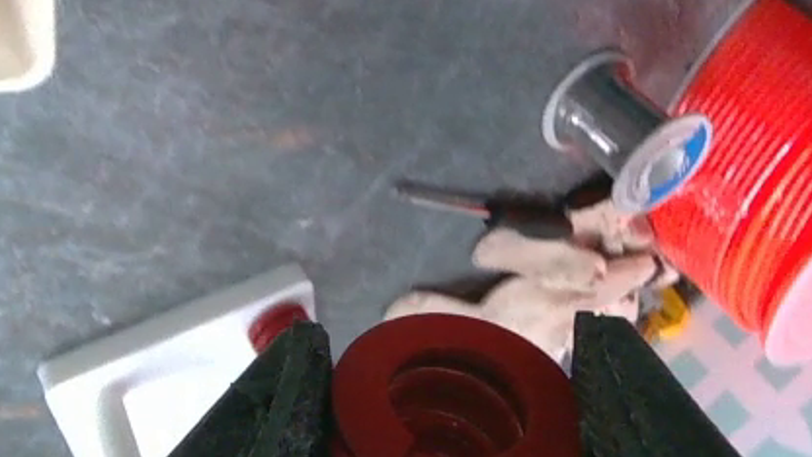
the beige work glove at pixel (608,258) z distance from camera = 19.7 inches
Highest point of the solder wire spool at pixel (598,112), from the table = 2.1 inches
